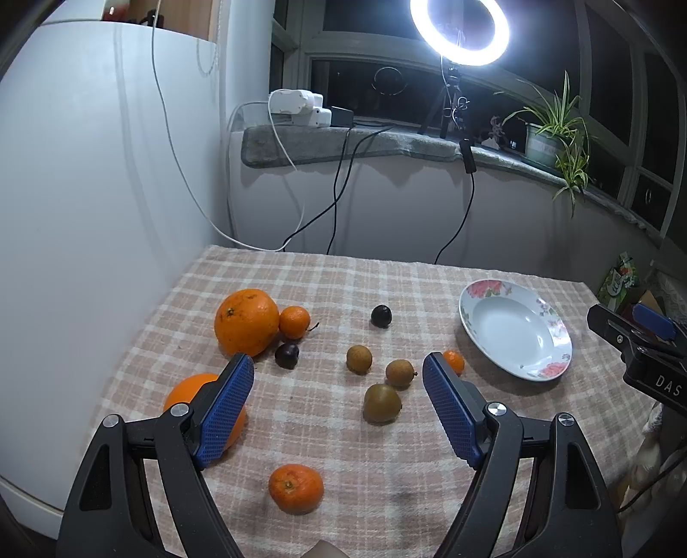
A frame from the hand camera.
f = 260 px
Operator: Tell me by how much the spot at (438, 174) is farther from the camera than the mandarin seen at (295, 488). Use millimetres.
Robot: 337
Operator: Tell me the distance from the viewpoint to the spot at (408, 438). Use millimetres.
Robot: 197
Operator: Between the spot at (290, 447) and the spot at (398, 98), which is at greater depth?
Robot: spot at (398, 98)
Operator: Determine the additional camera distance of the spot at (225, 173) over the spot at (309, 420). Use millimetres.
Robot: 274
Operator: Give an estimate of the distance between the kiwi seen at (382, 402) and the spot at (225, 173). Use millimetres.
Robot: 514
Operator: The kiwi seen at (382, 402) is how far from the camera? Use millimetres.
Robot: 202
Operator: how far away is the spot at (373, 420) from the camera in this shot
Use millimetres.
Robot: 212
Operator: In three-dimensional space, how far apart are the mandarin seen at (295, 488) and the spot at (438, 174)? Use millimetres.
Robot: 544
